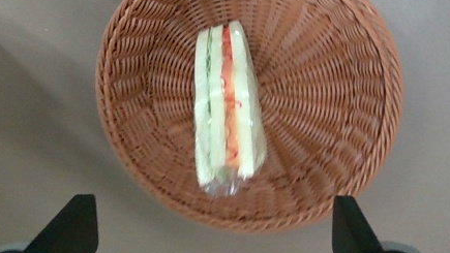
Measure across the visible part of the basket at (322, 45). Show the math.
Actual size ~ 28.9 cm
Edge pixels: (100, 49), (397, 123)
Apparent size = sqrt((397 - 100)**2 + (123 - 49)**2) = 306 px
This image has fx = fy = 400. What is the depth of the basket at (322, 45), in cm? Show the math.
Distance = focal length * actual size / apparent size = 400 * 28.9 / 306 = 37.8 cm
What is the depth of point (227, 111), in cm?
34.4
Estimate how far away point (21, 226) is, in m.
0.52
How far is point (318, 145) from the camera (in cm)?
43.1
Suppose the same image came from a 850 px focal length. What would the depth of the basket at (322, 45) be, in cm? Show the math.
Distance = focal length * actual size / apparent size = 850 * 28.9 / 306 = 80.3 cm
